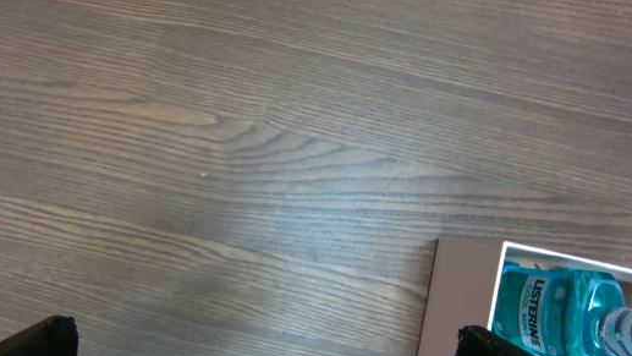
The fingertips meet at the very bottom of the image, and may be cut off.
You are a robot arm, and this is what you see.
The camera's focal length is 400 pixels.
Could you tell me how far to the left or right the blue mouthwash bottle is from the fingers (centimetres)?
20.7 cm right
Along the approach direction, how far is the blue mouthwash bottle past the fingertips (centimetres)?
About 13.8 cm
